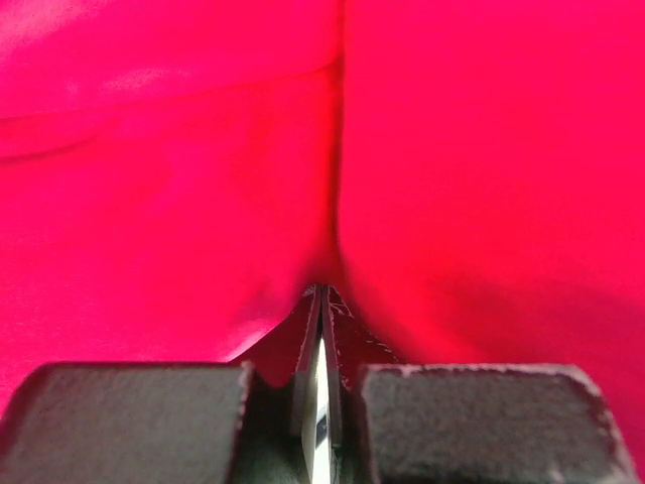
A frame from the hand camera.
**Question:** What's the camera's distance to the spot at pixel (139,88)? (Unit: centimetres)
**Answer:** Looks like 9 cm.

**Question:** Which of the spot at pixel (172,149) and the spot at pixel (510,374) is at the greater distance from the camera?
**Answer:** The spot at pixel (172,149) is deeper.

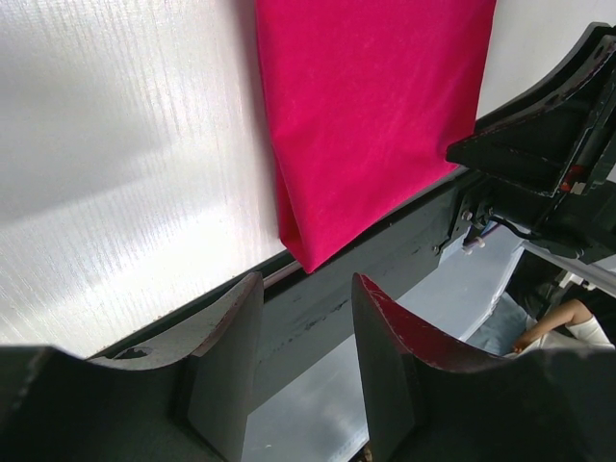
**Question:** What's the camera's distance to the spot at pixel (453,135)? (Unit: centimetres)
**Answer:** Looks like 30 cm.

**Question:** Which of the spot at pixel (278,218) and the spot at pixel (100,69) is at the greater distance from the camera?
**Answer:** The spot at pixel (278,218) is deeper.

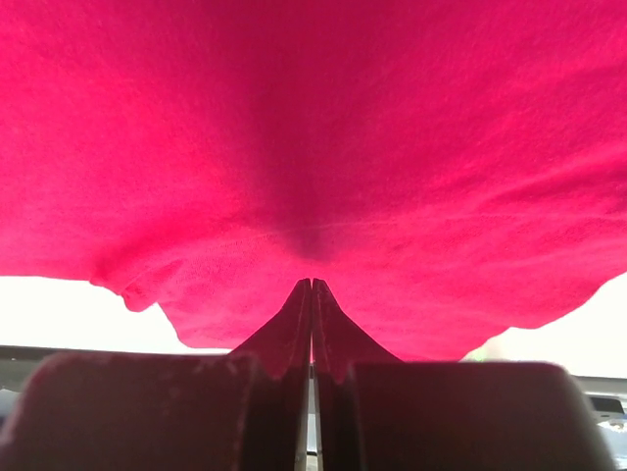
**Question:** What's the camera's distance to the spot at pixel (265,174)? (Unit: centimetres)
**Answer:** Looks like 11 cm.

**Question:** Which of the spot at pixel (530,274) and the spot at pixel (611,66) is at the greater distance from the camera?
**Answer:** The spot at pixel (530,274) is deeper.

